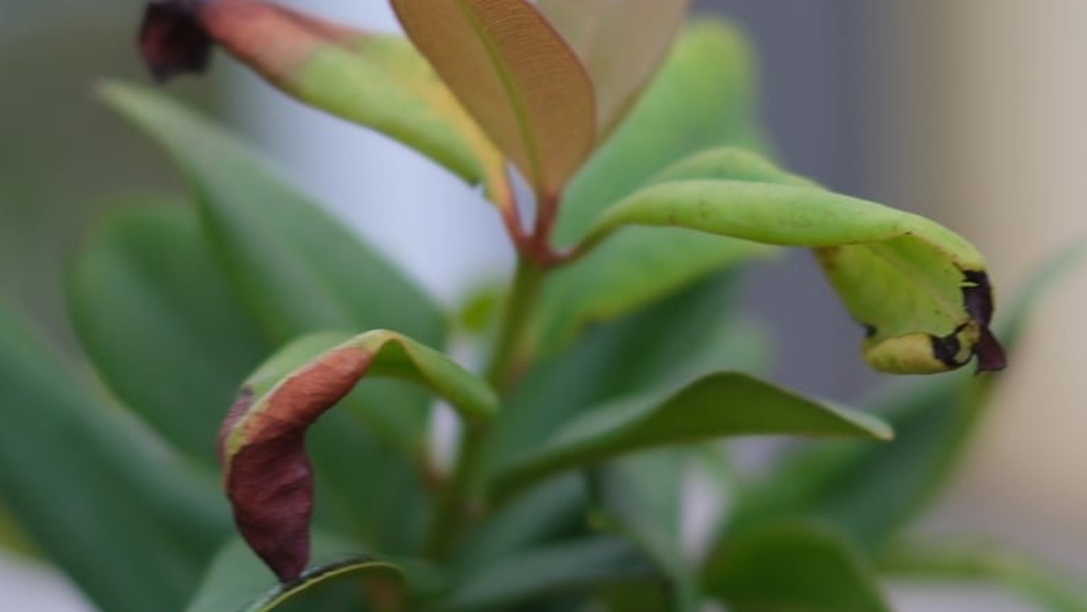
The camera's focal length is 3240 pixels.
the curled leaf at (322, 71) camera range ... 39.3 cm.
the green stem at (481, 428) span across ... 0.3 cm.
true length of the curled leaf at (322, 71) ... 4.6 cm.
